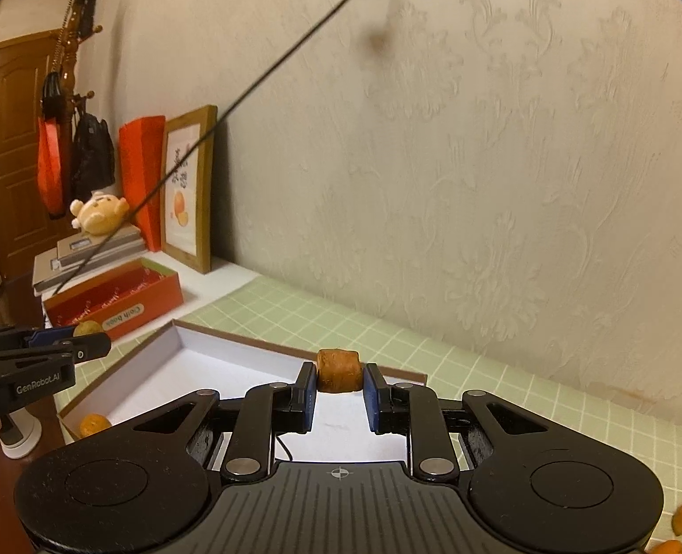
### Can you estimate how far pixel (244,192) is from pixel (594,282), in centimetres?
61.1 centimetres

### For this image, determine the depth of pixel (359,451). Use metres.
0.275 metres

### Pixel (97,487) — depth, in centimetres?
3.9 centimetres

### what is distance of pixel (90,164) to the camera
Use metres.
0.932 metres

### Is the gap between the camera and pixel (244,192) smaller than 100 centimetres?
yes

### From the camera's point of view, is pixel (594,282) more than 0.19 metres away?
yes

